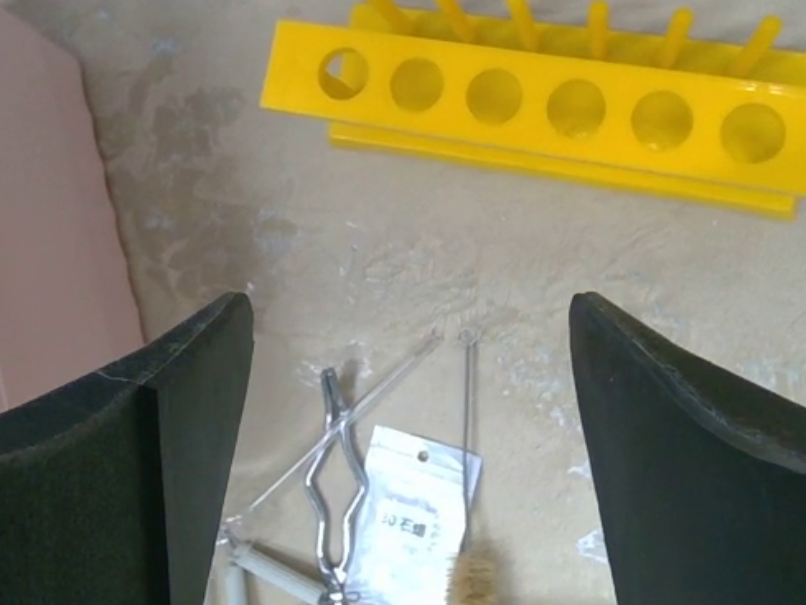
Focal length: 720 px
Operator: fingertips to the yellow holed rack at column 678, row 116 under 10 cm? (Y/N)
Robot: N.
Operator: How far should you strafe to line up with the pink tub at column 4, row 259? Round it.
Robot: That's 18 cm left.
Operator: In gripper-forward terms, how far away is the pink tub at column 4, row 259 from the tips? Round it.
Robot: Roughly 11 cm.
